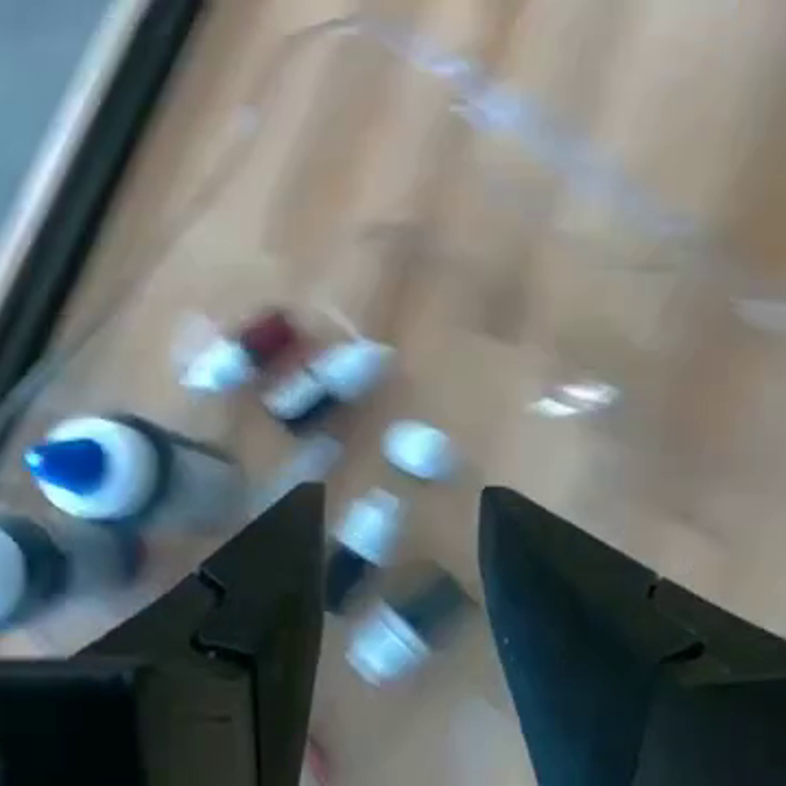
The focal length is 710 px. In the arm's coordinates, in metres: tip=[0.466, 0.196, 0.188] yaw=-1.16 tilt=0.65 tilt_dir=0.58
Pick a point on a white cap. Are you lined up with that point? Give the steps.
White cap: at (367, 533)
Going straight down, the gripper lands at: (436, 573)
Error right in the image ≈ -0.024 m
Error up in the image ≈ 0.014 m
Image right, in the arm's axes = (cos(yaw), sin(yaw)) = (cos(-1.16), sin(-1.16)) = (0.399, -0.917)
Image up, in the arm's axes = (-sin(yaw), cos(yaw)) = (0.917, 0.399)
Move = error right × image right + error up × image up = -0.024 × (0.399, -0.917) + 0.014 × (0.917, 0.399) = (0.003, 0.028) m
New position = tip + move = (0.466, 0.196) + (0.003, 0.028) = (0.469, 0.224) m
Distance to move = √(0.003² + 0.028²) = 0.028 m
Lined up (within 0.02 m)? 0.028 ≥ 0.02, so no
